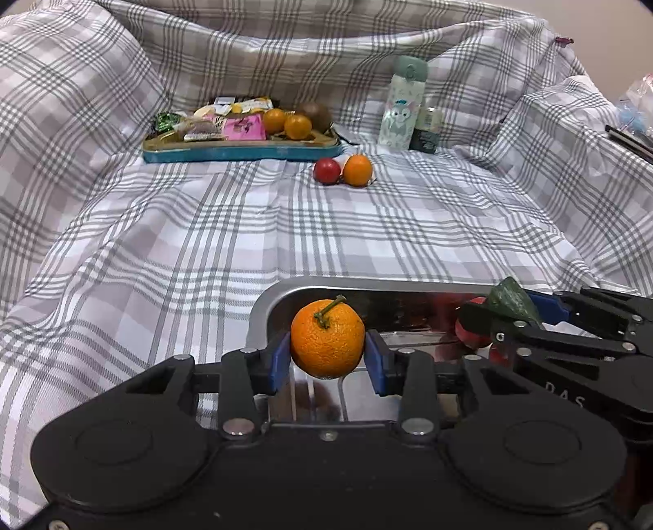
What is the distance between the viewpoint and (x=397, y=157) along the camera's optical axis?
0.496 meters

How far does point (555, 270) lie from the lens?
309 millimetres

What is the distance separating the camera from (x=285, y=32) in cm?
45.4

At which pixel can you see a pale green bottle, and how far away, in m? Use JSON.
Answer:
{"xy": [402, 104], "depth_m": 0.488}

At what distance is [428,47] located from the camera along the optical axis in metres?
0.461

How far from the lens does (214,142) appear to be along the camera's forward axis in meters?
0.375

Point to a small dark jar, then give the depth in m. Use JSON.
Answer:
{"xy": [427, 130], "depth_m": 0.530}

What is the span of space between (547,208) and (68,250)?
0.687 meters

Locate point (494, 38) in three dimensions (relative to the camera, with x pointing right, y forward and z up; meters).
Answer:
(0.332, 0.417, 0.457)

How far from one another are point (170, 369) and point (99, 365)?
0.238 ft

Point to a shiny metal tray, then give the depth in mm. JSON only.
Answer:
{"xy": [261, 309], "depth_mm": 198}

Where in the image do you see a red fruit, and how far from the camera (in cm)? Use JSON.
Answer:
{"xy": [327, 171], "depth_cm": 36.6}

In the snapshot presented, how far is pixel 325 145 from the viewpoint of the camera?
0.415 metres

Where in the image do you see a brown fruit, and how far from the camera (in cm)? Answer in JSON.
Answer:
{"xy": [314, 114], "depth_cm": 43.6}

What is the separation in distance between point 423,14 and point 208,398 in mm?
693

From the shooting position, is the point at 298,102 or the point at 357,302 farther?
the point at 298,102

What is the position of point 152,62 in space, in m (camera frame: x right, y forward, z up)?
(-0.345, 0.416, 0.395)

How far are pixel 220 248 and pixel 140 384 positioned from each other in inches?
7.56

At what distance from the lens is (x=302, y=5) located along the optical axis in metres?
0.398

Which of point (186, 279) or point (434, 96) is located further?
point (434, 96)

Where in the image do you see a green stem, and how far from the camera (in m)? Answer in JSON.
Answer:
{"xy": [330, 308], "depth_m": 0.150}

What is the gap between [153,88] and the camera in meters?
0.424

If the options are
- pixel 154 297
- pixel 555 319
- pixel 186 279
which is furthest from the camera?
pixel 186 279
